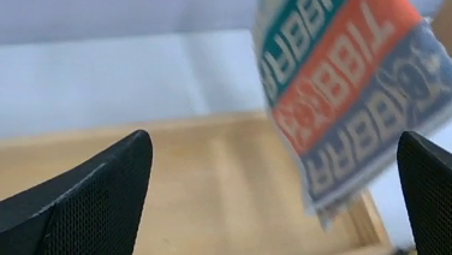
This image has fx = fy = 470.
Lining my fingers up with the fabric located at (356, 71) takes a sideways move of 7 centimeters right.
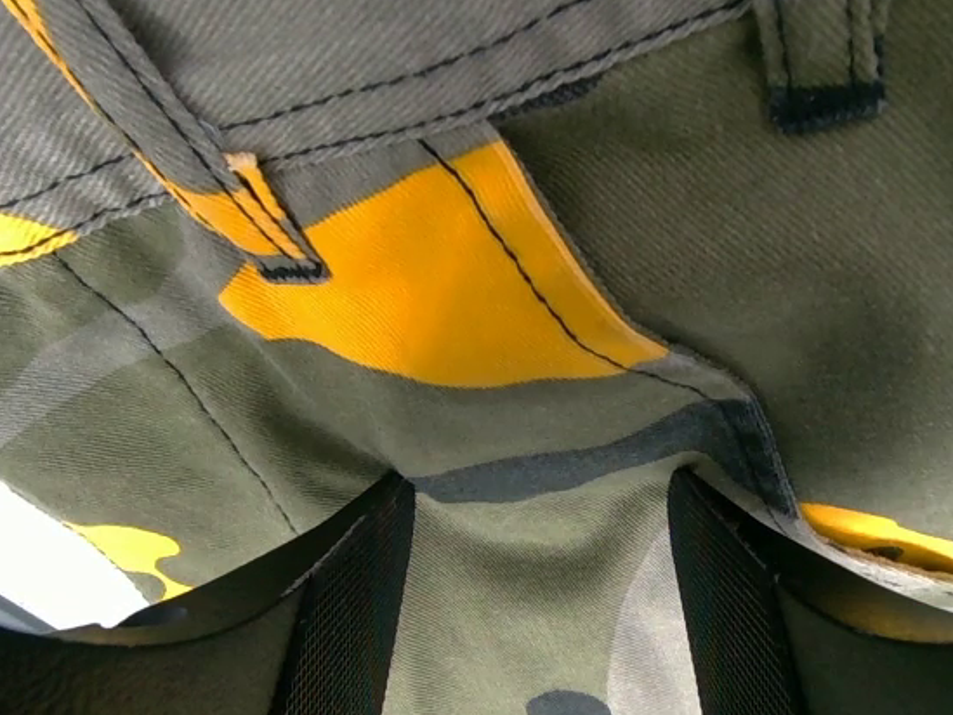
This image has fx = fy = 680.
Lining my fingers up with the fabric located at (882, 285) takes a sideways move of 5 centimeters right.
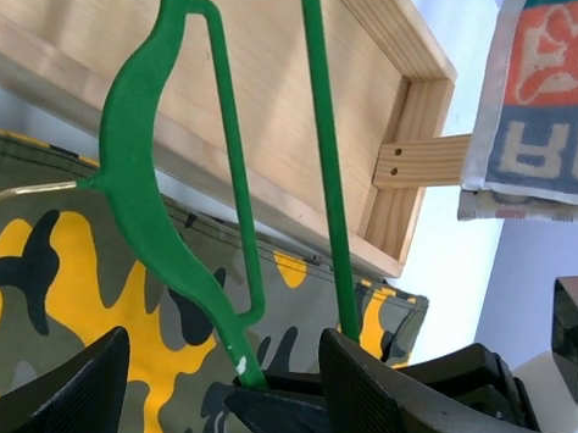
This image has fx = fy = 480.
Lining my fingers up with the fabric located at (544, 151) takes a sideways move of 20 centimeters right.
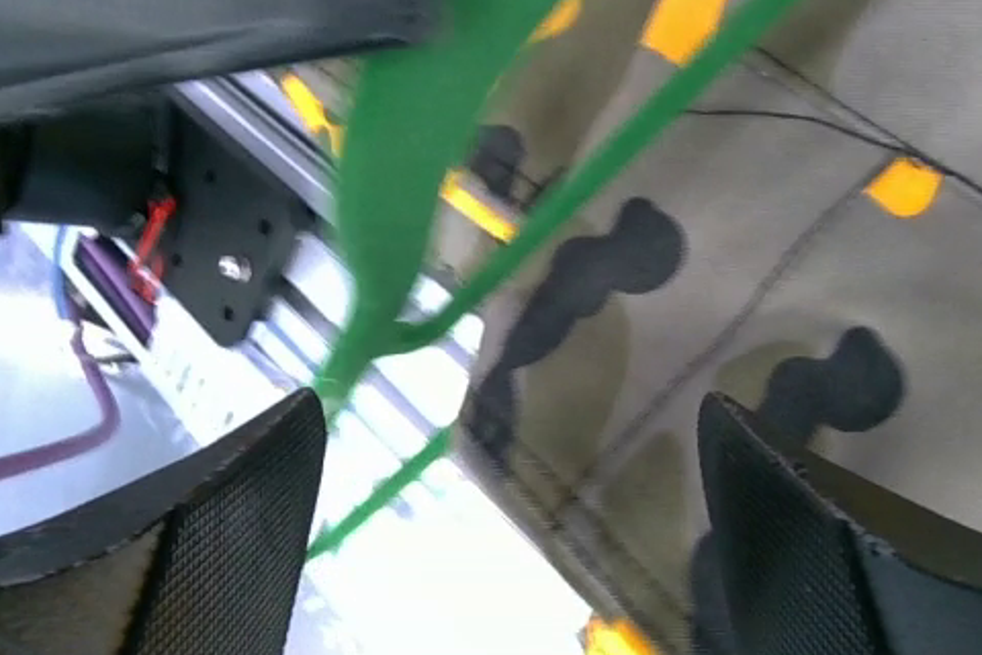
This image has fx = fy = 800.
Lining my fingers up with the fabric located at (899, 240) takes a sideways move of 8 centimeters right.
